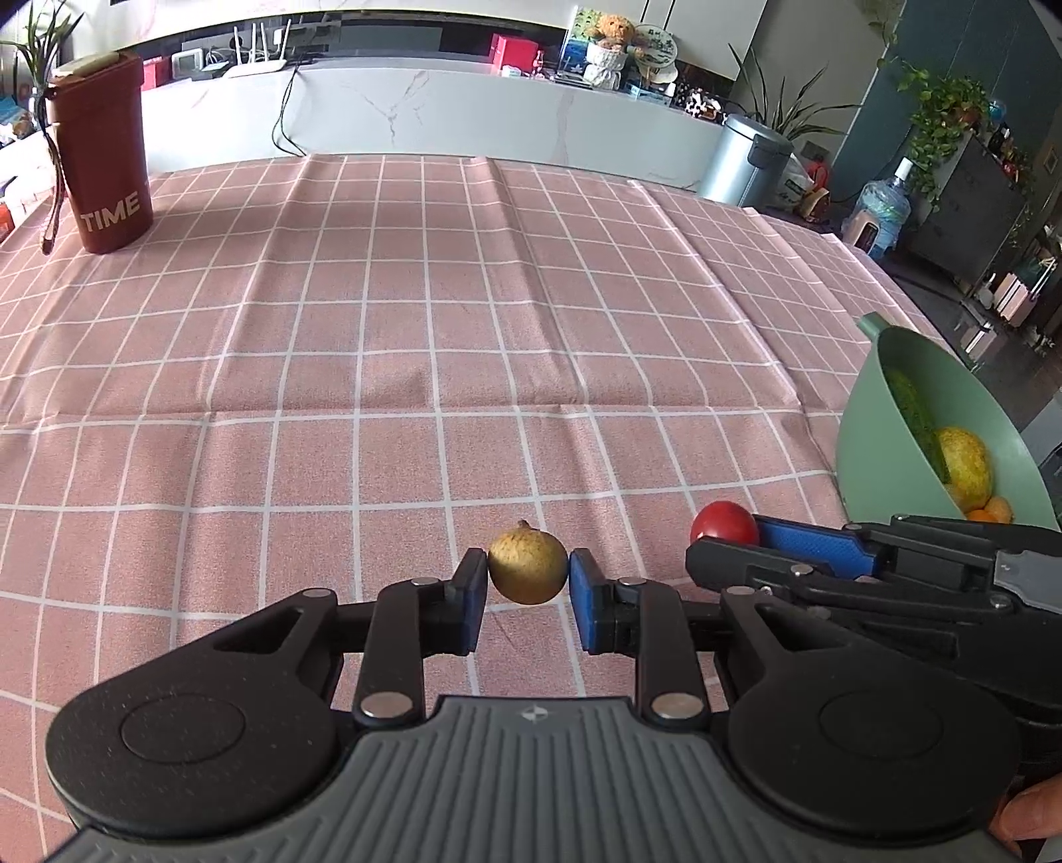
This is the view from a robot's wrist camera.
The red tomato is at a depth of 175 millimetres.
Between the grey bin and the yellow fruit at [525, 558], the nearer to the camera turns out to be the yellow fruit.
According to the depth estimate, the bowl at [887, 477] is 202 millimetres from the camera.
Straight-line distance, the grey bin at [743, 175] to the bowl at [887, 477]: 1551 millimetres.
